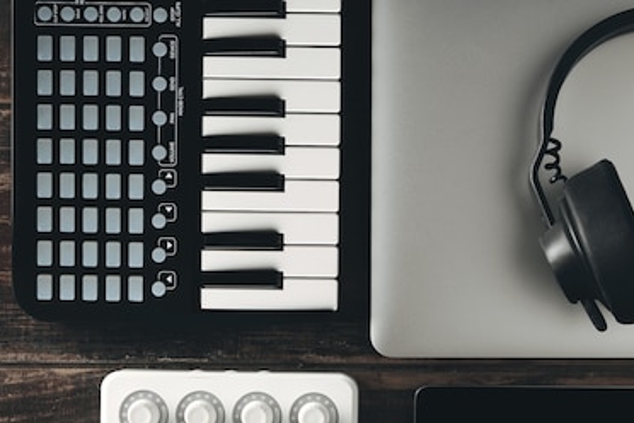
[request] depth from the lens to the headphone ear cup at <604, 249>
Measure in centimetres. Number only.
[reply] 87
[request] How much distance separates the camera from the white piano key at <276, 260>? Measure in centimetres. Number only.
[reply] 92
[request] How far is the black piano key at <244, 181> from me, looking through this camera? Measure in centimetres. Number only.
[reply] 92
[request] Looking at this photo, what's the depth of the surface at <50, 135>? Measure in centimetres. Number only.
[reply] 92
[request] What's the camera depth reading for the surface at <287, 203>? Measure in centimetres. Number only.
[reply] 92
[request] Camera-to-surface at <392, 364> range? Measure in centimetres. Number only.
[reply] 96
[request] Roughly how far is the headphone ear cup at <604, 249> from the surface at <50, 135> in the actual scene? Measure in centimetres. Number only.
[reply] 35
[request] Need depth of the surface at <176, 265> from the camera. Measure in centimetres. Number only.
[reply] 92
